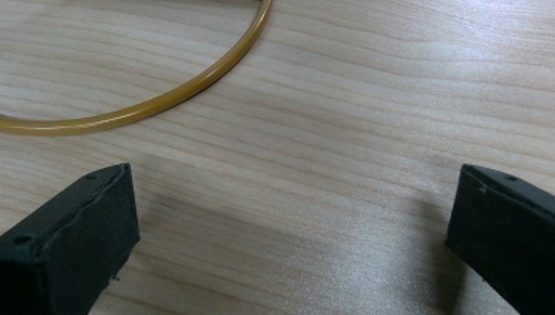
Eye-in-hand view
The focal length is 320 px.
Question: Quick one: the table at (365, 125) or the point at (407, 287), which is farther out from the camera?
Answer: the table at (365, 125)

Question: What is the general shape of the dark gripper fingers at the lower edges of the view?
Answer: Blocky and angular

Question: Please tell me the depth of the point at (355, 217) as seen from the camera.
Answer: 10.1 cm

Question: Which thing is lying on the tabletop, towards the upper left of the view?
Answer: A thin, yellowish-brown, cord-like object

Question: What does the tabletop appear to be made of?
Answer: Wood or wood-grain laminate

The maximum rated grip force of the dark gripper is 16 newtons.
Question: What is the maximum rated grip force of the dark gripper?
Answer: The maximum rated grip force of the dark gripper is 16 newtons.

Question: How far off is the point at (270, 290) from whoever took this picture?
Answer: 9.0 cm

